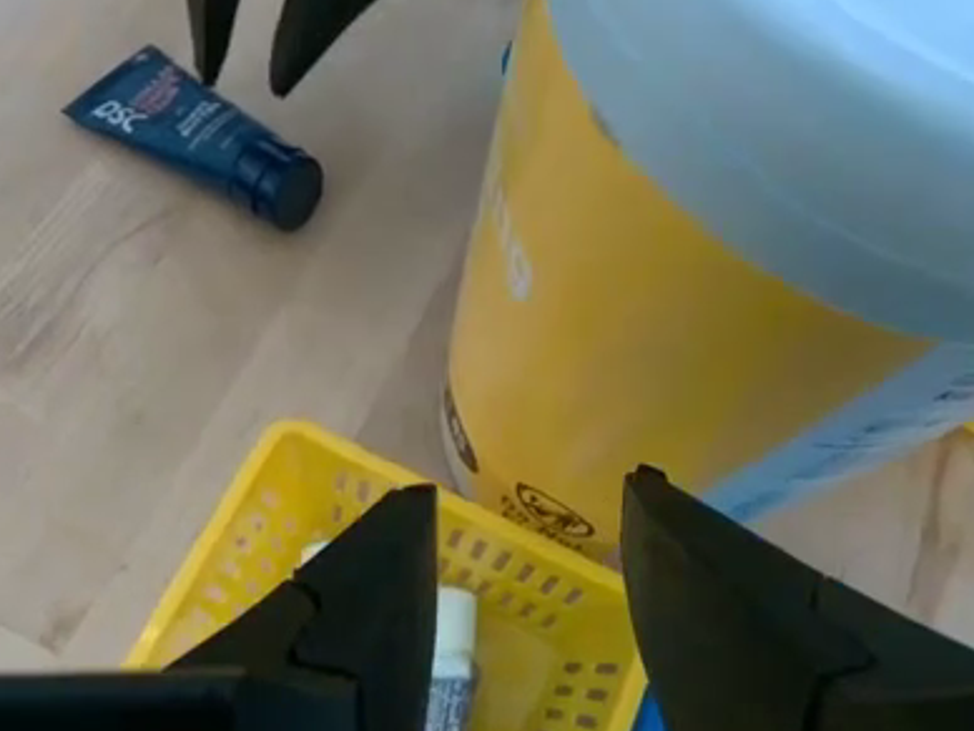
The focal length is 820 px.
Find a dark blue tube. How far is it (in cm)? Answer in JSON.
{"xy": [149, 104], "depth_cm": 30.6}
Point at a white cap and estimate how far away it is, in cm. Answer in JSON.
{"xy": [455, 601], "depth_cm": 23.5}
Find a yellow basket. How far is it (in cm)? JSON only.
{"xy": [556, 649], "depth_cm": 24.5}
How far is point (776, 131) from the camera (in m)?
0.079
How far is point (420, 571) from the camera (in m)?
0.083
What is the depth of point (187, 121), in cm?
29.5
